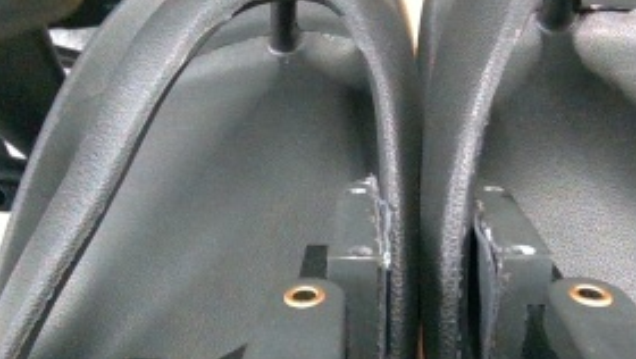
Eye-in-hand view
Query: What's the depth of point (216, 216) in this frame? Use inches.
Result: It's about 6.7 in away.
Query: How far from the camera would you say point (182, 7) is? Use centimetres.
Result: It's about 12.8 cm away.
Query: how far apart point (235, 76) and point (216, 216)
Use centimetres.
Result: Just about 5.7 cm.
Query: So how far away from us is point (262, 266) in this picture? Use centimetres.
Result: 15.2 cm.
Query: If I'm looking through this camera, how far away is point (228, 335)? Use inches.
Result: I'd say 5.4 in.
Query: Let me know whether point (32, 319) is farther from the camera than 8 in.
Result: no
